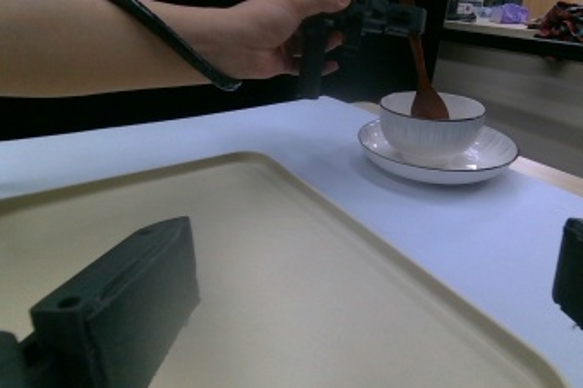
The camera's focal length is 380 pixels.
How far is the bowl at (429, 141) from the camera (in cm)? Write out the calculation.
Actual size ≈ 10.0 cm
Opposite edges: (381, 126), (479, 131)
Size in the image = √((479 − 381)² + (131 − 126)²) = 98 px
Depth = focal length × actual size ÷ size in the image = 380 × 10.0 ÷ 98 = 38.8 cm
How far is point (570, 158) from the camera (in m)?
1.456
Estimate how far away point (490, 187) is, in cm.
39.8
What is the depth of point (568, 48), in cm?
126.4
